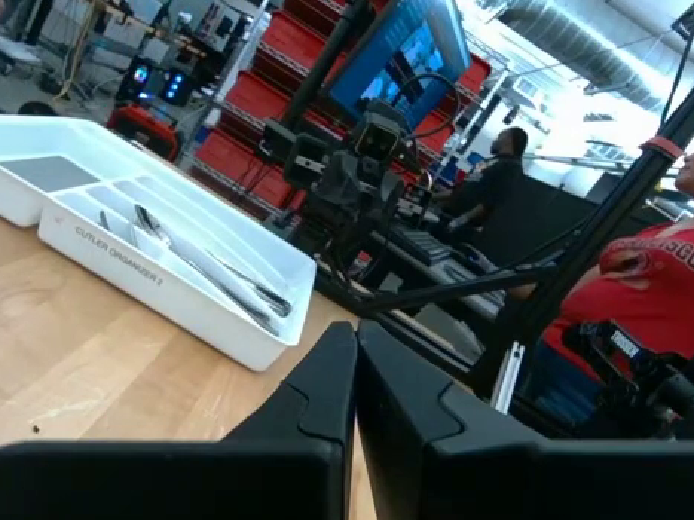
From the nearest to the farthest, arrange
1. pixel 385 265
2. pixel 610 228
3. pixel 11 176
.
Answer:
pixel 11 176 → pixel 610 228 → pixel 385 265

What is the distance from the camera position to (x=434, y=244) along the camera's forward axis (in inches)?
58.96

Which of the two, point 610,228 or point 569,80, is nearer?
point 610,228

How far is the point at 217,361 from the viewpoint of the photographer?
41.5cm

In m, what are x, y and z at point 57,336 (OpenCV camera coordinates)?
(-0.209, 0.055, 0.331)

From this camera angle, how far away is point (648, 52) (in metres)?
4.176

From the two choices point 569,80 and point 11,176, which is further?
point 569,80

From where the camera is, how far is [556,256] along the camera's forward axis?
82.0 cm

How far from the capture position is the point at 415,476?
67mm

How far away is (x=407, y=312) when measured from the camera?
3.052ft

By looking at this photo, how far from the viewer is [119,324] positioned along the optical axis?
0.382 meters

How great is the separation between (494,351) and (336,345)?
77.6cm

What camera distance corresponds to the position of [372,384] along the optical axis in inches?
3.40

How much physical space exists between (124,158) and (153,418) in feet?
1.423

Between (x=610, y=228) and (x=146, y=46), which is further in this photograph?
(x=146, y=46)

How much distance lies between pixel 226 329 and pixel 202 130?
234.5 centimetres

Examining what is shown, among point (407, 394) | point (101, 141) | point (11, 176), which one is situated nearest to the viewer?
point (407, 394)

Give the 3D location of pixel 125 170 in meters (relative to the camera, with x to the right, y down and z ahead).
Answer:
(-0.297, -0.120, 0.624)

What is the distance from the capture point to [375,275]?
1.248 m

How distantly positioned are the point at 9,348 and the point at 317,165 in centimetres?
38.9

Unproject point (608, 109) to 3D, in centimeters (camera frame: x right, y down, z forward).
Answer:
(237.5, -137.5, 454.5)

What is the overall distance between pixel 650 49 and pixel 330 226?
458.0cm

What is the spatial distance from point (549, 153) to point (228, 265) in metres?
4.739
